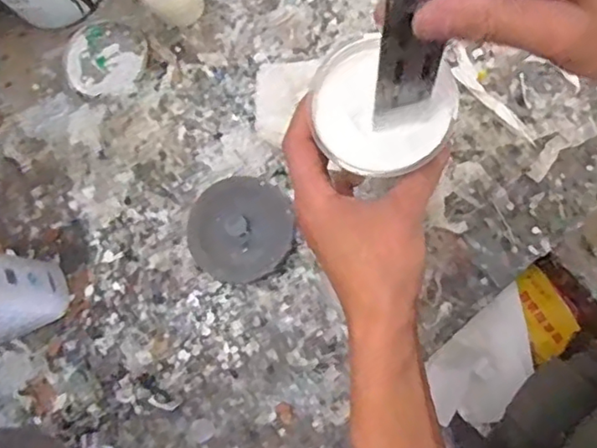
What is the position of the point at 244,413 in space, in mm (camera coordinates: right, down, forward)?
(-50, 178, 590)

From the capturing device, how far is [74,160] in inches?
26.22

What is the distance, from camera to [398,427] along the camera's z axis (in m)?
0.328

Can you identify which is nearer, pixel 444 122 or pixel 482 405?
pixel 444 122

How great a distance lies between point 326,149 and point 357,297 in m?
0.084

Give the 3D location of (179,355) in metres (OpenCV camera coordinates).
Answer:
(-0.113, 0.126, 0.606)

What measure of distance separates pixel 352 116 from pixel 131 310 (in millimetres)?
366

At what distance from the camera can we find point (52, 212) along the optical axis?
2.165ft

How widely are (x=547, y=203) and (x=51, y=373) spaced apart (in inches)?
20.34

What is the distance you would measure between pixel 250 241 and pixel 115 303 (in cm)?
15.3

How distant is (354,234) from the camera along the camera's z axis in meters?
0.338

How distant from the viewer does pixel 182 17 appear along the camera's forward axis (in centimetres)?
65.7

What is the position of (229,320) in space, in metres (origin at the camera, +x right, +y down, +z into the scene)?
(-0.065, 0.093, 0.606)

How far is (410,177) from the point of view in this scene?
1.128 feet

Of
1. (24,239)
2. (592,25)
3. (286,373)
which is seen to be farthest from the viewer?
(24,239)

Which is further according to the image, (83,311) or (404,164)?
(83,311)

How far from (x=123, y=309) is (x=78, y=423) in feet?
0.358

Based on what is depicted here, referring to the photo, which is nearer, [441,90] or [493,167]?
[441,90]

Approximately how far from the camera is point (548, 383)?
17.92 inches

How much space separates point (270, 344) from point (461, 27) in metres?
0.419

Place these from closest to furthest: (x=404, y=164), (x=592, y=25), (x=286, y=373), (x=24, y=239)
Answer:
(x=592, y=25) < (x=404, y=164) < (x=286, y=373) < (x=24, y=239)

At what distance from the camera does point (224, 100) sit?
0.648m

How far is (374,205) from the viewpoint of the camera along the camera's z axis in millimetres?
341
